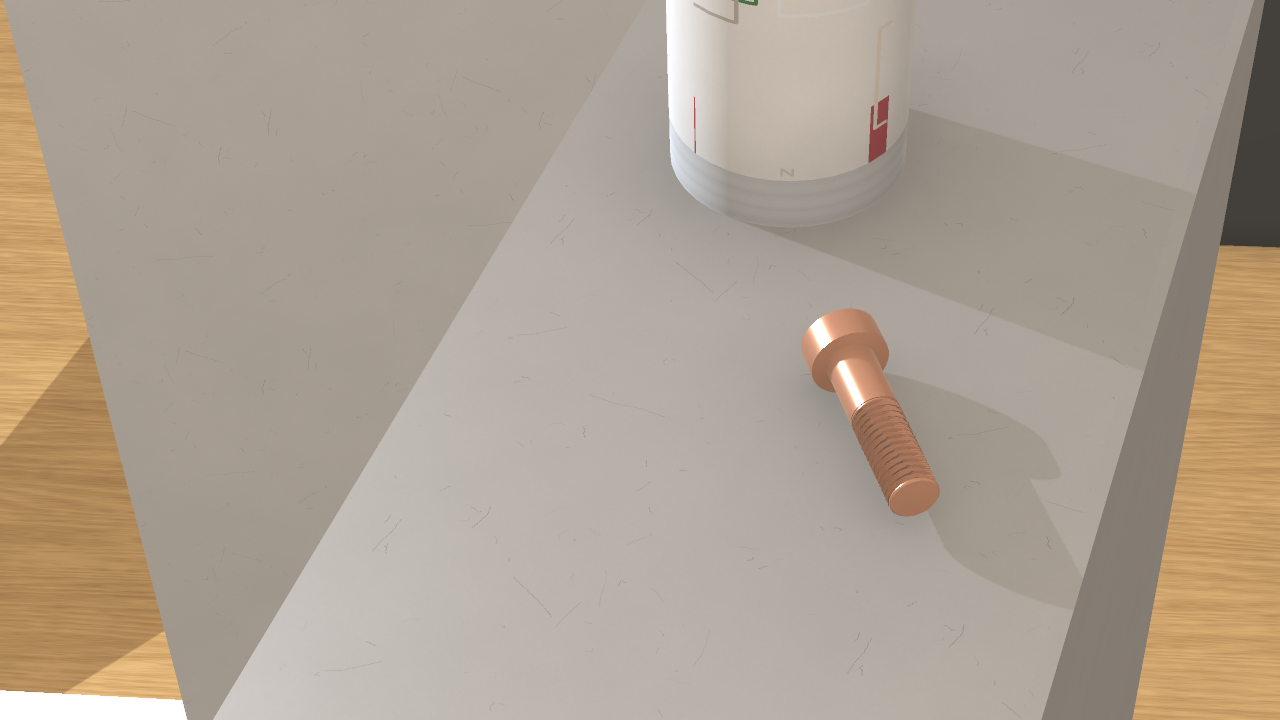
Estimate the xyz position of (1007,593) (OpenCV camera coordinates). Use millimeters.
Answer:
(78, 50, 510)

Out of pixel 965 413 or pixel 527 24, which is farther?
pixel 527 24

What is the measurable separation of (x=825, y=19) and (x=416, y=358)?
351 millimetres

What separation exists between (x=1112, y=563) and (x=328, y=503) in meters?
0.397

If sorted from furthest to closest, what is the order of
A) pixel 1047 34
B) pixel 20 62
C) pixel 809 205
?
pixel 20 62 > pixel 1047 34 > pixel 809 205

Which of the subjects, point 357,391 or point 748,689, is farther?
point 357,391

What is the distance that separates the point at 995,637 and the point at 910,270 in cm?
11.6

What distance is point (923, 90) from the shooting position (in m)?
0.637

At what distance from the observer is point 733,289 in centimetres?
58.2

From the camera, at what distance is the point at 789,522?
0.527m

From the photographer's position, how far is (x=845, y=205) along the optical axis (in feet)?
1.960

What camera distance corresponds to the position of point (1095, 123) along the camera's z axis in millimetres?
625

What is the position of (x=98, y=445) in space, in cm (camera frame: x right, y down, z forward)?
(-56.1, 8.9, 248.4)

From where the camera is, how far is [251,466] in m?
0.900

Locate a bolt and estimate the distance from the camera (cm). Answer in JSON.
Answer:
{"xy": [870, 405], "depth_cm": 53.2}

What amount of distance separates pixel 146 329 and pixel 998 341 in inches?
15.03

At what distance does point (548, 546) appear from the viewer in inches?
20.61

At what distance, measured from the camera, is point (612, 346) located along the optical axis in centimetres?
56.9
